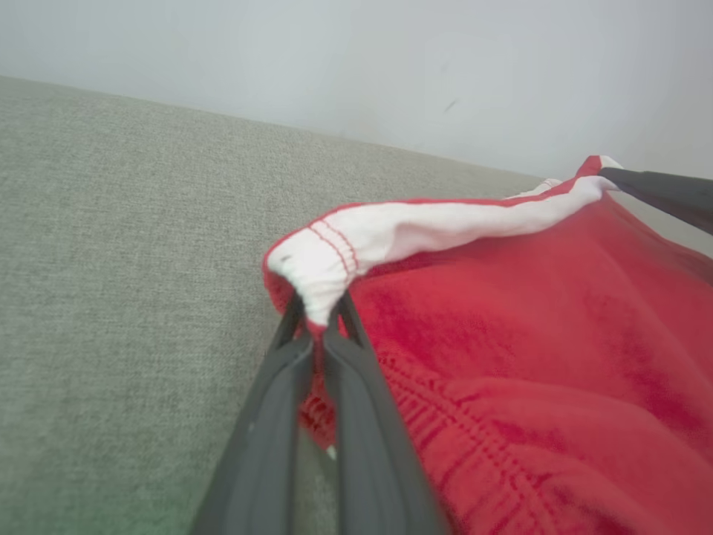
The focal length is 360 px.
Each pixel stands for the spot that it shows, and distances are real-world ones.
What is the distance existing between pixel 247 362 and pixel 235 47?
351 millimetres

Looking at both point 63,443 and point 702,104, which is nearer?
point 63,443

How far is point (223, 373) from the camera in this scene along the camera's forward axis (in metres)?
0.11

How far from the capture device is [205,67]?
35.4 centimetres

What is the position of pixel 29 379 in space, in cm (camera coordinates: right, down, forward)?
(-9.4, 3.2, 9.0)

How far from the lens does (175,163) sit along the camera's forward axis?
0.18 meters

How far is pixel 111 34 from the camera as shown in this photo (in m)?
0.31

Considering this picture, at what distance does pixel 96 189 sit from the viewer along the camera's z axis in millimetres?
149

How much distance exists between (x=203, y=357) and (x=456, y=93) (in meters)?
0.43

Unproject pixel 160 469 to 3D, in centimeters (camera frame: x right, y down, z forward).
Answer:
(-5.3, 5.5, 8.9)

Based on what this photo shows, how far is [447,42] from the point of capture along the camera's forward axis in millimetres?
398

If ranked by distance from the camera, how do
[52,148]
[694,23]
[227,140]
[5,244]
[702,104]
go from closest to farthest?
[5,244] < [52,148] < [227,140] < [694,23] < [702,104]

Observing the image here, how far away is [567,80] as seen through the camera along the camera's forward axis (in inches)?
18.09

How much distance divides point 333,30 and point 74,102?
259 millimetres

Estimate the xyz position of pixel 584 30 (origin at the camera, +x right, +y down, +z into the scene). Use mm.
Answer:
(250, -261, 422)

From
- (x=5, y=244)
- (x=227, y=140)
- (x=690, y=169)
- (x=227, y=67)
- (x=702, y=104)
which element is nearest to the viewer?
(x=5, y=244)

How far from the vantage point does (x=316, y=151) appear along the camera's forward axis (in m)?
0.26

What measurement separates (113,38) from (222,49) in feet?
0.33

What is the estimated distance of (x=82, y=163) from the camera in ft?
0.52

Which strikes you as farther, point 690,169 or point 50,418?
point 690,169

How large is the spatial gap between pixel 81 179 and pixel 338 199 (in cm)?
13.2

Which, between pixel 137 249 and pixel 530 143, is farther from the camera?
pixel 530 143

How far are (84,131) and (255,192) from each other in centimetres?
9.9
